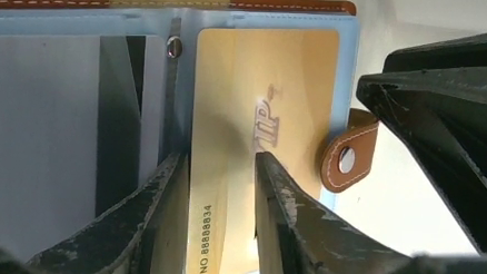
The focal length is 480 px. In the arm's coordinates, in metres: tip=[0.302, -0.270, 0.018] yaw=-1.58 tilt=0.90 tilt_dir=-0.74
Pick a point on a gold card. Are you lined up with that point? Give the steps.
Gold card: pixel (265, 69)
Spot straight below the gripper: (219, 161)
Offset right in the picture ~ 0.016 m
Offset up in the picture ~ 0.027 m
Picture right, in the arm's axes = (cos(yaw), sin(yaw)) = (cos(-1.58), sin(-1.58)) = (-0.009, -1.000)
Picture up, in the arm's axes = (-sin(yaw), cos(yaw)) = (1.000, -0.009)
Move = offset right * picture right + offset up * picture up = 0.016 * (-0.009, -1.000) + 0.027 * (1.000, -0.009) = (0.027, -0.016) m
Goal = tip + move = (0.302, -0.270) + (0.027, -0.016) = (0.329, -0.286) m
Length of the move = sqrt(0.027**2 + (-0.016)**2) = 0.031 m
Lined up (within 0.02 m)? 0.031 >= 0.02, so no
